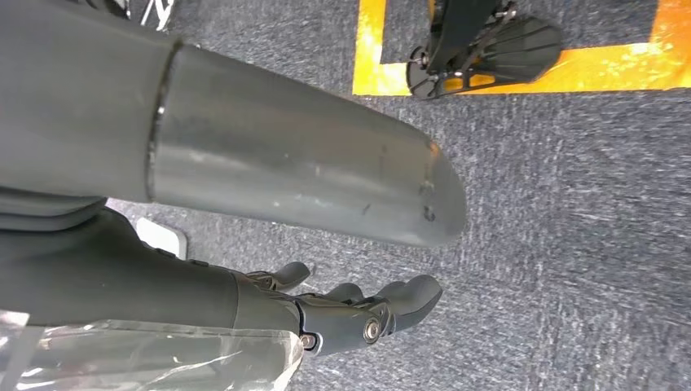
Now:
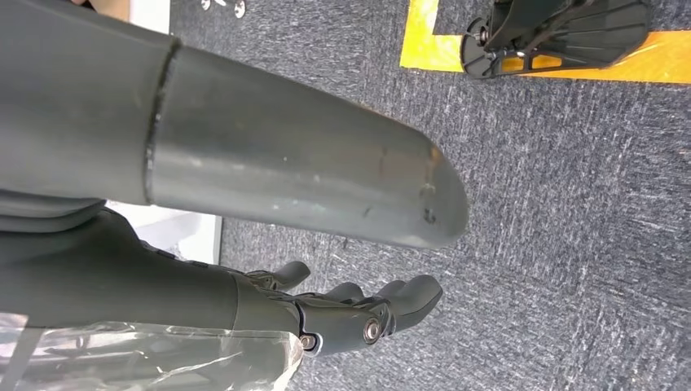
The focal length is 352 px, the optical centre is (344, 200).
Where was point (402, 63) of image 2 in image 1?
[354, 92]
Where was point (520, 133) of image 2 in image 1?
[467, 145]
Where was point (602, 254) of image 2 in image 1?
[553, 249]
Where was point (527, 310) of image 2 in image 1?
[495, 313]
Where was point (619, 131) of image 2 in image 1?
[551, 136]
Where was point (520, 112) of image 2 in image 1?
[465, 127]
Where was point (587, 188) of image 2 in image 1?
[531, 189]
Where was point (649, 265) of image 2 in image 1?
[594, 254]
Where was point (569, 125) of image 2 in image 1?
[509, 135]
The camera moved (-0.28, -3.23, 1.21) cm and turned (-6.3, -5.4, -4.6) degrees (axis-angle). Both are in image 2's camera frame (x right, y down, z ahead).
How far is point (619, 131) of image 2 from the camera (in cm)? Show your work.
Match in image 1: (551, 136)
Lens distortion: small
Corrected for the turn = (551, 136) rotated by (6.3, 5.4, 4.6) degrees = (611, 109)
Parallax in y = 109 - 131 = -22 px
Pixels from centre = 109 - 200 = -91 px
Depth = (focal length * move down - pixels from centre * move ahead) / parallax = (352 * (-3.23) - (-91) * 1.21) / (-22) = (-1136.96 - (-110.11)) / (-22) = -1026.85 / (-22) = 46.7 cm
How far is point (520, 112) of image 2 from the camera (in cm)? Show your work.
Match in image 1: (465, 127)
Lens distortion: small
Corrected for the turn = (465, 127) rotated by (6.3, 5.4, 4.6) degrees = (515, 94)
Parallax in y = 94 - 112 = -18 px
Pixels from centre = 94 - 200 = -106 px
Depth = (focal length * move down - pixels from centre * move ahead) / parallax = (352 * (-3.23) - (-106) * 1.21) / (-18) = (-1136.96 - (-128.26)) / (-18) = -1008.7 / (-18) = 56.0 cm
